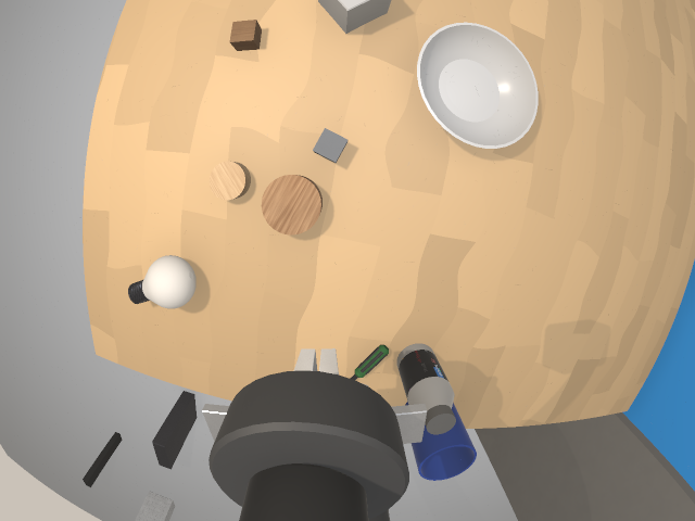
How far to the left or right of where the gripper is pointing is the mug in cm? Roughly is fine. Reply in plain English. Lining my fingers up with the mug takes a sideways move of 15 cm right.
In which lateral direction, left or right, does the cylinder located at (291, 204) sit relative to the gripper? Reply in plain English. In the photo, the cylinder located at (291, 204) is found to the left of the gripper.
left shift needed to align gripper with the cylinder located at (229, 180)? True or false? true
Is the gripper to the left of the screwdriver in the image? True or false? true
